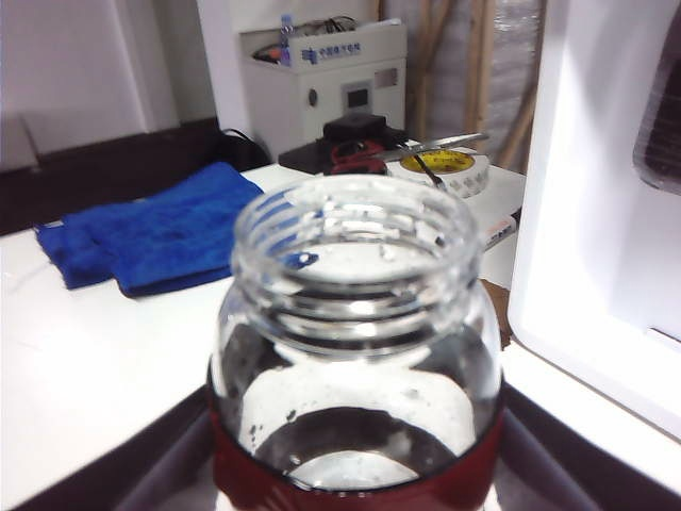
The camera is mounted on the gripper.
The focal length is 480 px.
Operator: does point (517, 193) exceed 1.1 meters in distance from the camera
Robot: No
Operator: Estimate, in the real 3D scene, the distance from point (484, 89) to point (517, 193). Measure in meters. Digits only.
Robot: 1.634
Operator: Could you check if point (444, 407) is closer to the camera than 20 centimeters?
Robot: Yes
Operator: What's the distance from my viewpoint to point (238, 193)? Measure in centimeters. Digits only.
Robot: 52.9
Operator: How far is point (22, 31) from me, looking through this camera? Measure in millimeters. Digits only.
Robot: 2967
